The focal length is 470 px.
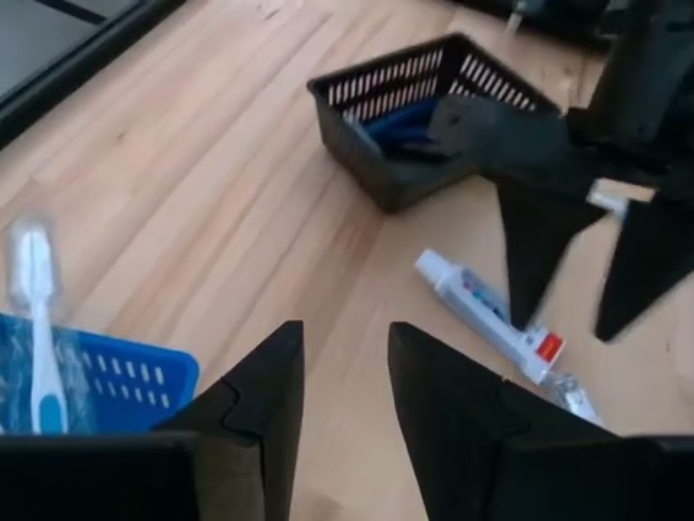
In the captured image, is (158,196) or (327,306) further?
(158,196)

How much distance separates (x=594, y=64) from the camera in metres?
0.50

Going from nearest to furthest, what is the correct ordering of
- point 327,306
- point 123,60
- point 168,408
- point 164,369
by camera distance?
point 164,369, point 168,408, point 327,306, point 123,60

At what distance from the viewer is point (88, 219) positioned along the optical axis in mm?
297

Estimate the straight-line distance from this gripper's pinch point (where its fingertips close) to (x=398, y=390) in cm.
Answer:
1.7

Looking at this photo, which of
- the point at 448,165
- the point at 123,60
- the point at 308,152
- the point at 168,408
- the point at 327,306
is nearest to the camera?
the point at 168,408

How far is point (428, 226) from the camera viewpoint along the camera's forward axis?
0.34 m

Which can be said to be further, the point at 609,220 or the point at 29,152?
the point at 609,220

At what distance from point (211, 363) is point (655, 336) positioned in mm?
282

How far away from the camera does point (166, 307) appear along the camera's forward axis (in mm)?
272

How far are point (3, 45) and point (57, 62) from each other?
1875 mm

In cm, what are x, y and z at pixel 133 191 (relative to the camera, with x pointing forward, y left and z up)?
(31.6, 15.0, 4.8)

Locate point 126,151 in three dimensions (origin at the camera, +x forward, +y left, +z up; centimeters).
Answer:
(33.6, 16.5, 8.2)

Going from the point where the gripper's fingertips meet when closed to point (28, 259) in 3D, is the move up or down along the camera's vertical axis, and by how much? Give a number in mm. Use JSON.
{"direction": "up", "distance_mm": 21}

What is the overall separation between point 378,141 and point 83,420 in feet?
0.90

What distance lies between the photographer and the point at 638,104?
18.9 cm

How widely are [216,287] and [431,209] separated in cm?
16.6

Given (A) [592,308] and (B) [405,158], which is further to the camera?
(B) [405,158]

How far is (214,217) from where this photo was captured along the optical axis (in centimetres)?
31.5

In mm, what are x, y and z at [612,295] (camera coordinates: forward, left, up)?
(251, -135, -18)

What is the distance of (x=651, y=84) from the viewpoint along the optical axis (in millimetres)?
186

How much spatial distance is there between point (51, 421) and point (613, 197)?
40.5cm

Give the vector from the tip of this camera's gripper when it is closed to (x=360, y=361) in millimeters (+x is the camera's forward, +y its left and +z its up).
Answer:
(165, -7, -38)

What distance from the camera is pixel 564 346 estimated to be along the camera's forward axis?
0.30m

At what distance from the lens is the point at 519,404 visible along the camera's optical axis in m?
0.07

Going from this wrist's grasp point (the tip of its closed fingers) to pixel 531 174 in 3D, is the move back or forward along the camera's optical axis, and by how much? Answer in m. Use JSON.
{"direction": "forward", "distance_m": 0.076}

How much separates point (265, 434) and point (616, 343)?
310 millimetres
